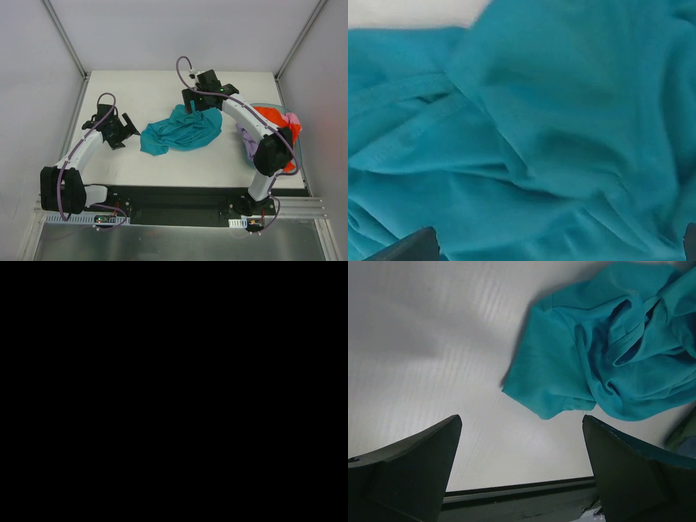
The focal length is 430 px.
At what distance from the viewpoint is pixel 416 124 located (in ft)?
1.029

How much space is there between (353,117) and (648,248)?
0.230 meters

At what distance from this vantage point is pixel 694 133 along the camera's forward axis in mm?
278

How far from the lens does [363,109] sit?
31.8 centimetres

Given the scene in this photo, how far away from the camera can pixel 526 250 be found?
30.2 cm

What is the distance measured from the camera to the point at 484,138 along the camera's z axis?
0.306 m

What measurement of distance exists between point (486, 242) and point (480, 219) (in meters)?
0.017

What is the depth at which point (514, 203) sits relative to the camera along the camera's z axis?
298mm

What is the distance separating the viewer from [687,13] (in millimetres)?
281

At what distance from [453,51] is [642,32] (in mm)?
133

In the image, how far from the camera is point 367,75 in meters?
0.323

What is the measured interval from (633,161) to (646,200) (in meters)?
0.029

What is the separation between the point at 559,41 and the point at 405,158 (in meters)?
0.135

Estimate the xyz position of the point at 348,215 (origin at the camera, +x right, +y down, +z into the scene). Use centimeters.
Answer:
(-12.5, 6.2, 31.6)

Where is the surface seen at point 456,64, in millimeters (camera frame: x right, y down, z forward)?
(-45, -45, 312)

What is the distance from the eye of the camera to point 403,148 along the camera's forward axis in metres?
0.311

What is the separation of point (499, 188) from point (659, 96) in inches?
4.98

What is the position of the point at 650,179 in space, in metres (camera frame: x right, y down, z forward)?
(0.087, 0.032, 0.279)
